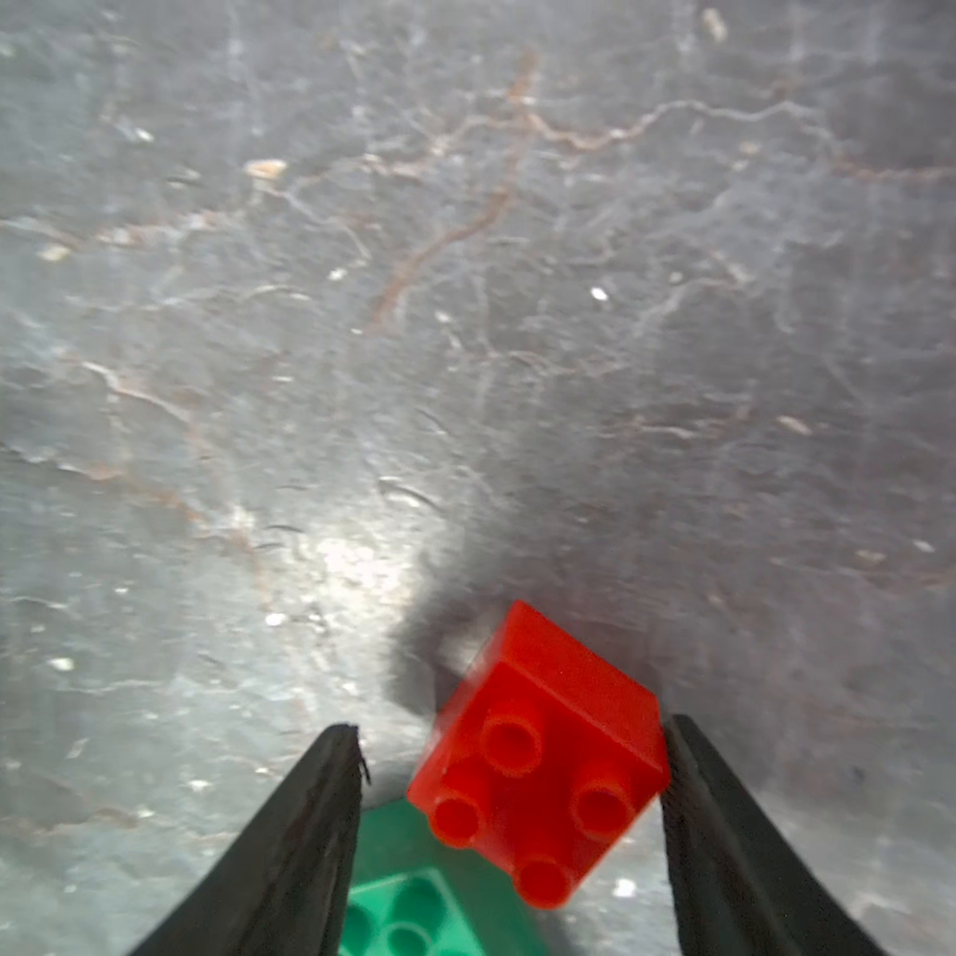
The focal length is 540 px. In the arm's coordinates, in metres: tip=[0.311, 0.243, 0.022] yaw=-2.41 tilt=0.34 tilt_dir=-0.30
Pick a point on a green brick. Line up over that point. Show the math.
Green brick: pixel (432, 901)
Going straight down, the gripper lands at: (507, 770)
Error right in the image ≈ -0.012 m
Error up in the image ≈ -0.024 m
Image right, in the arm's axes = (cos(yaw), sin(yaw)) = (cos(-2.41), sin(-2.41)) = (-0.744, -0.668)
Image up, in the arm's axes = (-sin(yaw), cos(yaw)) = (0.668, -0.744)
Move = error right × image right + error up × image up = -0.012 × (-0.744, -0.668) + (-0.024) × (0.668, -0.744) = (-0.007, 0.026) m
Target = tip + move = (0.311, 0.243) + (-0.007, 0.026) = (0.304, 0.269) m
Length of the move = √((-0.007)² + 0.026²) = 0.027 m
Already lined up (within 0.02 m)? 0.027 ≥ 0.02, so no
